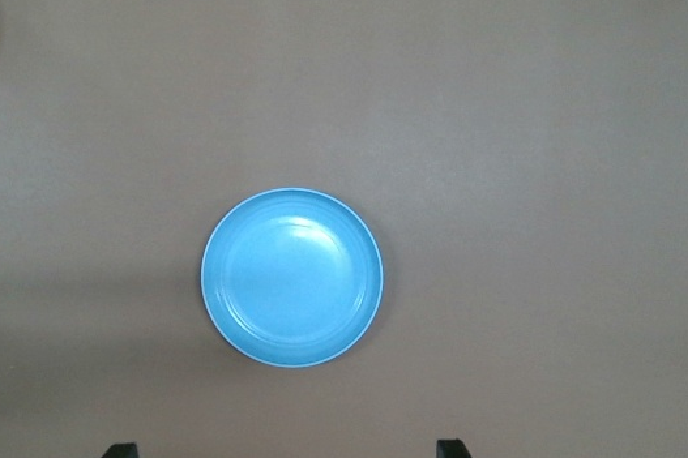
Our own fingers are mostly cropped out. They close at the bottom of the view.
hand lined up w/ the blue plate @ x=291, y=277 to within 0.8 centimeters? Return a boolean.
False
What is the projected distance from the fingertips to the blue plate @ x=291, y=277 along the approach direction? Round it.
Approximately 40 centimeters
